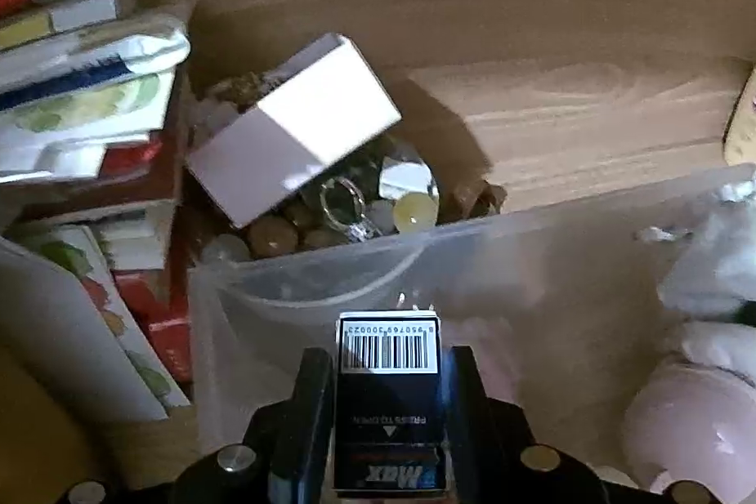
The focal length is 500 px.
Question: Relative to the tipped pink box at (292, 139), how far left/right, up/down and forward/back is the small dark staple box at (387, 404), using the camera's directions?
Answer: Right: 1.3 in; down: 2.9 in; back: 1.9 in.

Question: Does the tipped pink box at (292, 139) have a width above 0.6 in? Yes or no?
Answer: Yes.

